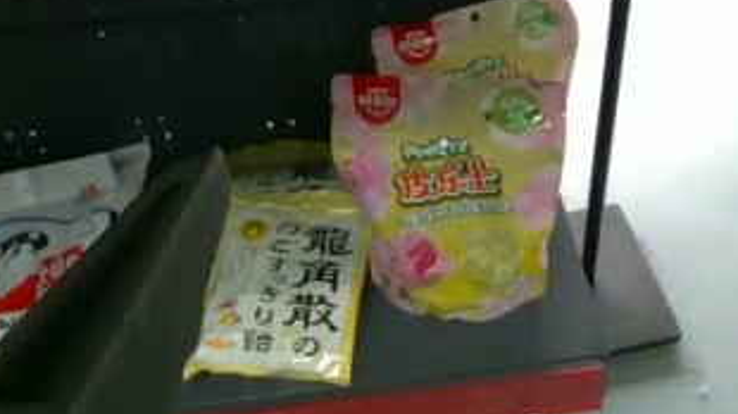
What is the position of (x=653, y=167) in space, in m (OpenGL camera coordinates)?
(0.519, 0.071, -1.374)

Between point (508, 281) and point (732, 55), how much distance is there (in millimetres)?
1191

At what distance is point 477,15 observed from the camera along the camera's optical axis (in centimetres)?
60.8

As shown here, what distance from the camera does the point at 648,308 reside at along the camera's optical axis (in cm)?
116.8

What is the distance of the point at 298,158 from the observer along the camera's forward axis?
2.573 feet

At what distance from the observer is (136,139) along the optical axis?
80.8cm

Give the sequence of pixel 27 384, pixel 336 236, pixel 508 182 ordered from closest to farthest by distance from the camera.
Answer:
pixel 27 384, pixel 508 182, pixel 336 236

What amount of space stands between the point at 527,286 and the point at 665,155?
88.0 cm

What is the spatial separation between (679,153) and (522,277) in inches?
35.64

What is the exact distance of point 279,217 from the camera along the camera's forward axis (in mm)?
709

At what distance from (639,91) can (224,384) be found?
1154mm

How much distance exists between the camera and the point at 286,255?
2.238 ft

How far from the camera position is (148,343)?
0.323 ft

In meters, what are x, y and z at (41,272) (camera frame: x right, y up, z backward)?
(-0.262, -0.053, -0.676)

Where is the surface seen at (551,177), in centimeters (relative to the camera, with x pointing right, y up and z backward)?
(13.5, 2.1, -56.5)

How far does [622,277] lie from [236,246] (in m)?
0.732

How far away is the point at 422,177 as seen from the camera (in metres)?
0.576

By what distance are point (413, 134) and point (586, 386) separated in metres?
0.251

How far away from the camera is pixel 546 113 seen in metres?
0.542

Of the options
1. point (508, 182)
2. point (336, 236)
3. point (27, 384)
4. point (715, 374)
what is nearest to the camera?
point (27, 384)

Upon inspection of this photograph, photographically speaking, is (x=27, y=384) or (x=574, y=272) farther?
(x=574, y=272)

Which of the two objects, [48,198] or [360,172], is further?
[48,198]

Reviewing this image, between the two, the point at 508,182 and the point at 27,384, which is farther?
the point at 508,182
